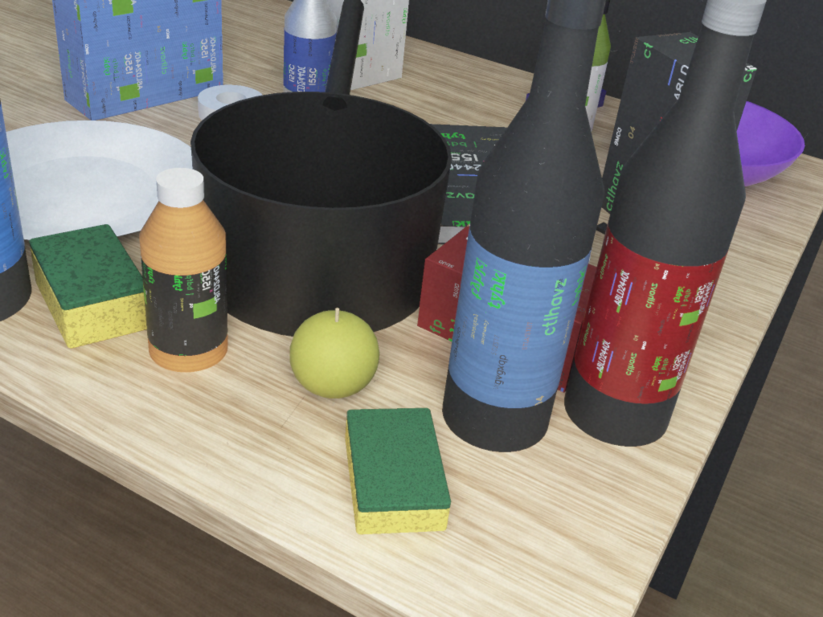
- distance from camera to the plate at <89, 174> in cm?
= 88.7
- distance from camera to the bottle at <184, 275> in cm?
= 63.3
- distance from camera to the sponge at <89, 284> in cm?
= 68.6
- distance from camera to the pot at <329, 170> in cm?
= 85.7
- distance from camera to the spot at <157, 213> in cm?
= 62.6
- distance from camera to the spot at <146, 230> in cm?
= 63.2
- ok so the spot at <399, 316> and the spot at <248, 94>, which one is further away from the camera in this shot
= spot at <248, 94>
